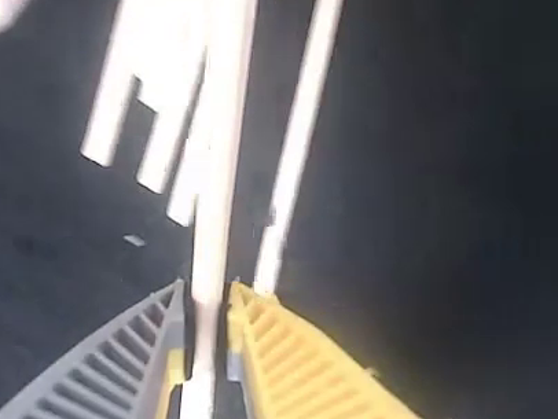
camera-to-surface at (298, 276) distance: 235 millimetres
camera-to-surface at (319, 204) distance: 230 millimetres
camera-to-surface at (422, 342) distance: 234 millimetres
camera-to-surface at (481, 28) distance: 211 millimetres
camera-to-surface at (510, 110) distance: 215 millimetres
